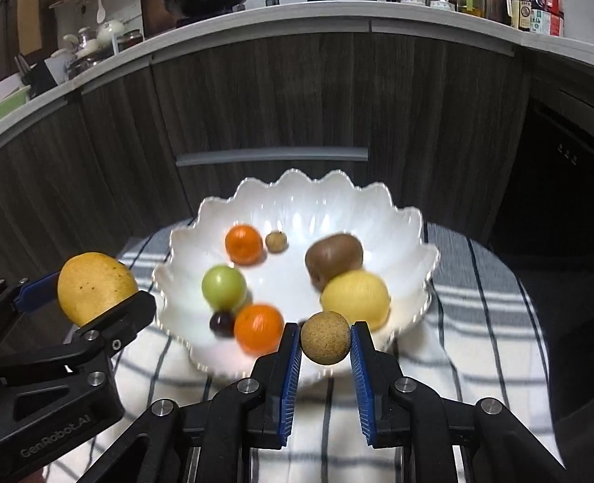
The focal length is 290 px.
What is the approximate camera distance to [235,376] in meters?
0.19

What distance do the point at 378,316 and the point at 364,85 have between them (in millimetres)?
572

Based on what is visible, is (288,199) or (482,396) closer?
(482,396)

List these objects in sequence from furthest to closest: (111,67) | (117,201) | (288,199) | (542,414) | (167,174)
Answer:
1. (117,201)
2. (167,174)
3. (111,67)
4. (288,199)
5. (542,414)

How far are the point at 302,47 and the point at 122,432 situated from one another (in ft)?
2.46

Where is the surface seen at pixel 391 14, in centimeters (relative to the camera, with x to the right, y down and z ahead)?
(18.6, -49.3, 44.8)

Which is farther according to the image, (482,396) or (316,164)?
(316,164)

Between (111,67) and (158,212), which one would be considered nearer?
(111,67)

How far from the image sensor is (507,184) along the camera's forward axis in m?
0.62

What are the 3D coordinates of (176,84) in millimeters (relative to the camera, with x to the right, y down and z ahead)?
(-340, -433, 661)

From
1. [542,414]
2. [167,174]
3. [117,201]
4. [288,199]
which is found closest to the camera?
[542,414]

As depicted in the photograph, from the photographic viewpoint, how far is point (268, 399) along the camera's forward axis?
0.239 ft

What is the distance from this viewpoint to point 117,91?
67.9 centimetres

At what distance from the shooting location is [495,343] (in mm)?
229

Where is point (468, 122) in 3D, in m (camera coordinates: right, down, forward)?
(0.418, -0.307, 0.581)

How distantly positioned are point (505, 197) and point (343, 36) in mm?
592

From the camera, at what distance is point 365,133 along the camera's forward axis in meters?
0.68

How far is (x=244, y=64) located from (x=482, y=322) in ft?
2.35

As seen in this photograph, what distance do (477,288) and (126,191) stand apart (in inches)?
43.95

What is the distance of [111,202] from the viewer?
3.233 feet

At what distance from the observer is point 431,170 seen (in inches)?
27.39

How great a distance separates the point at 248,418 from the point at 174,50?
2.720 feet

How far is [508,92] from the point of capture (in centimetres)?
49.3
